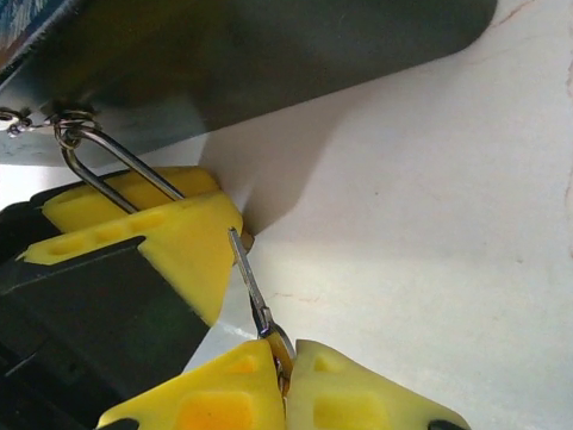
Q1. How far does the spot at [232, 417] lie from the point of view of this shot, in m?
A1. 0.074 metres.

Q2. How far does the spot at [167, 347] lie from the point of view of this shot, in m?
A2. 0.139 metres.

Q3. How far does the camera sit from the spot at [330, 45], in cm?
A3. 9.9 centimetres.

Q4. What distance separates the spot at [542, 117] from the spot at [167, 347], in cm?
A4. 11.6 centimetres.

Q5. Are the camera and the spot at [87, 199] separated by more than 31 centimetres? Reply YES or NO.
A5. NO.

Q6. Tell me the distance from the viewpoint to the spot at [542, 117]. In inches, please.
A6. 4.1 inches.

